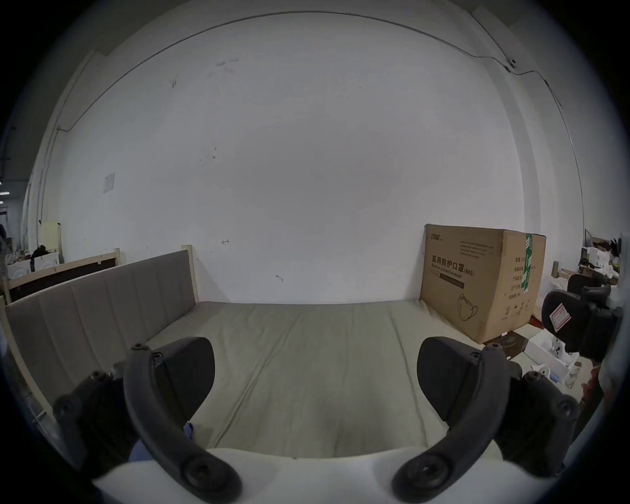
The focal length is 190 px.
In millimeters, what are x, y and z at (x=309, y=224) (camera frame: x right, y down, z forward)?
(-31, -161, 1050)

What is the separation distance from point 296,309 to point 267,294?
0.697 ft

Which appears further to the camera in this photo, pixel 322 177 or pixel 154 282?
pixel 322 177

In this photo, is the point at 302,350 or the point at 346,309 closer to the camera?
the point at 302,350

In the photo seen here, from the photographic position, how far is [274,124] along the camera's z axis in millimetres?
952

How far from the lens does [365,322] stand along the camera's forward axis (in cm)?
87.0

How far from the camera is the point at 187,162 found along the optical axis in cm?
96.7

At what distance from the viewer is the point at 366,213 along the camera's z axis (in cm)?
104.6

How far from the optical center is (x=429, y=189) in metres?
1.024

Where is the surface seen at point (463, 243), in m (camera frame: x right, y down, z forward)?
(0.717, -0.047, 0.724)

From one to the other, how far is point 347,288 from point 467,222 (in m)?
1.012

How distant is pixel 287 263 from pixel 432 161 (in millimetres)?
1162

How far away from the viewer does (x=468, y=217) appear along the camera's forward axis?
1047mm

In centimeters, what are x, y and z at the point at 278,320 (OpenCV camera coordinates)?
(-18.9, 34.3, 89.8)

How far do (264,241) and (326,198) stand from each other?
43.5cm

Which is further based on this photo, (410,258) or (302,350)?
(410,258)

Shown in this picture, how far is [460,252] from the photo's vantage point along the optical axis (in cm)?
74.6

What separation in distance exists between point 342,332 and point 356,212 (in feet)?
2.151

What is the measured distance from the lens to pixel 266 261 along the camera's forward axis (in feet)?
3.532

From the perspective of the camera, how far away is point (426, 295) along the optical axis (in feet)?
3.452

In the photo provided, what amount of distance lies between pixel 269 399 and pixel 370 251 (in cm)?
91.5
